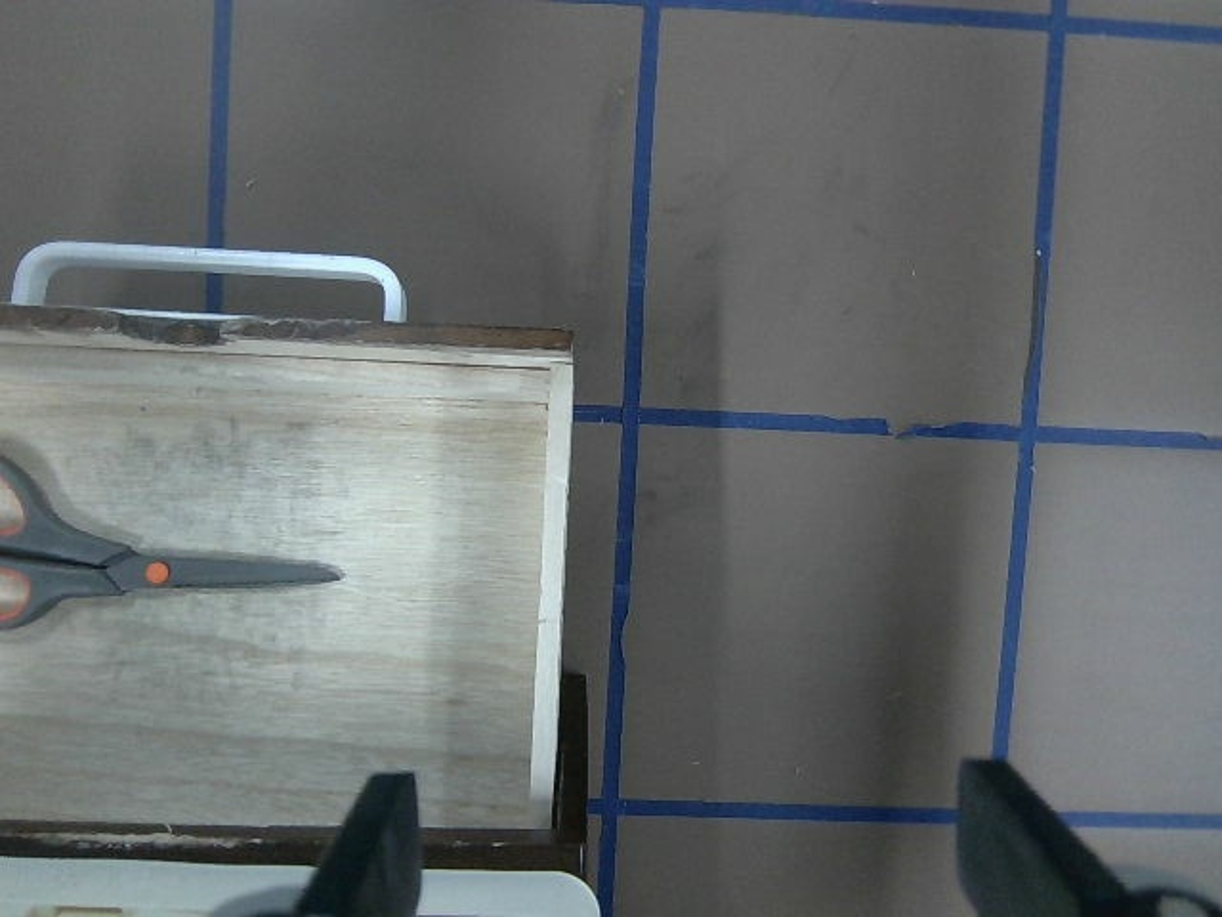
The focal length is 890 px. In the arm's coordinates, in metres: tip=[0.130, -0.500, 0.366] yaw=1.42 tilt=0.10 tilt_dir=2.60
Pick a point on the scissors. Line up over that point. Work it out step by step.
Scissors: at (52, 562)
Where the gripper would land: (619, 551)
Error right in the picture ≈ -0.259 m
Error up in the picture ≈ 0.015 m
Picture right, in the arm's axes = (cos(yaw), sin(yaw)) = (cos(1.42), sin(1.42)) = (0.150, 0.989)
Picture up, in the arm's axes = (-sin(yaw), cos(yaw)) = (-0.989, 0.150)
Move = error right · picture right + error up · picture up = -0.259 · (0.150, 0.989) + 0.015 · (-0.989, 0.150) = (-0.054, -0.254) m
Goal = tip + move = (0.130, -0.500) + (-0.054, -0.254) = (0.076, -0.754) m
Distance to move = √((-0.054)² + (-0.254)²) = 0.260 m
Lined up to begin with (within 0.02 m)? 0.260 ≥ 0.02, so no
